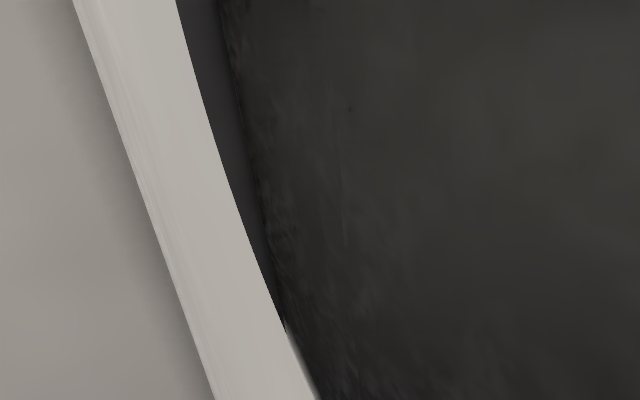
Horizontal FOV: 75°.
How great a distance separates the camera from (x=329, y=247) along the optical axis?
13.47 inches

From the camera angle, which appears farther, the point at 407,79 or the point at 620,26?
the point at 407,79

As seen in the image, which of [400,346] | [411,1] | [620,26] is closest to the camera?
[620,26]

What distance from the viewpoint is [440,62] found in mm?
169

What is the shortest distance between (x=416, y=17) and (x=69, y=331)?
46.4 cm

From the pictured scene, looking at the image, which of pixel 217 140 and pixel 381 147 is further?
pixel 217 140

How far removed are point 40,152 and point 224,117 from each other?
0.558 ft

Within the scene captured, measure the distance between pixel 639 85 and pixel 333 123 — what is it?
6.91 inches

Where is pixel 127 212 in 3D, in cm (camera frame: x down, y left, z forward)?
(1.3, 19.8, 42.8)

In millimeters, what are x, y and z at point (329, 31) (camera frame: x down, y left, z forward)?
(-95, -5, 235)

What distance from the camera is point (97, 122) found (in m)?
0.385

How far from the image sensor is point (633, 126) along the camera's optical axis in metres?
0.114

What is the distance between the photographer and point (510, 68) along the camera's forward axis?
14.1cm

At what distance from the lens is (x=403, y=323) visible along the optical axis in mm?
270

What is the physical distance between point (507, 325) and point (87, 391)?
490 mm

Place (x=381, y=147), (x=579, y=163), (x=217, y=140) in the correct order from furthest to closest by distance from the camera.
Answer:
(x=217, y=140), (x=381, y=147), (x=579, y=163)

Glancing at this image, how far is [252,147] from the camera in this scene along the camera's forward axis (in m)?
0.447

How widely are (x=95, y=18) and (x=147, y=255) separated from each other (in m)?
0.410

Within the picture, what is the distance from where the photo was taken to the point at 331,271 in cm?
35.6

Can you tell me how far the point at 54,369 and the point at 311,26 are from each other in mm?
452

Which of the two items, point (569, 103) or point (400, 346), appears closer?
point (569, 103)

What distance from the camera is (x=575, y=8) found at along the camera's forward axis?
117 mm

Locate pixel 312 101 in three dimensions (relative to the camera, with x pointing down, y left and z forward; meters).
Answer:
(-0.067, 0.005, 0.283)
